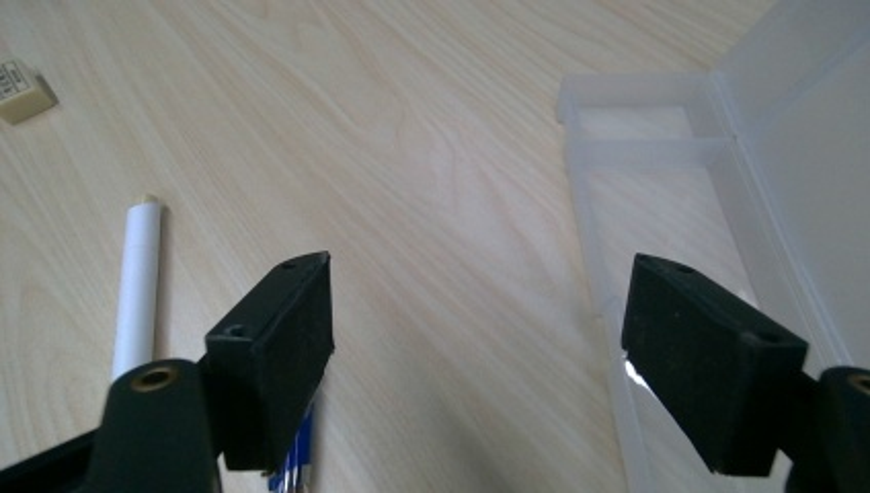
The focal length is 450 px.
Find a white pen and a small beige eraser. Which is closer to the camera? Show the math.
White pen: at (136, 292), depth: about 17.8 cm
Small beige eraser: at (27, 97), depth: about 23.0 cm
Comparison: 17.8 < 23.0
Closer: white pen
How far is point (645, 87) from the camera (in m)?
0.230
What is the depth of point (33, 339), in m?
0.179
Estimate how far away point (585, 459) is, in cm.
15.6
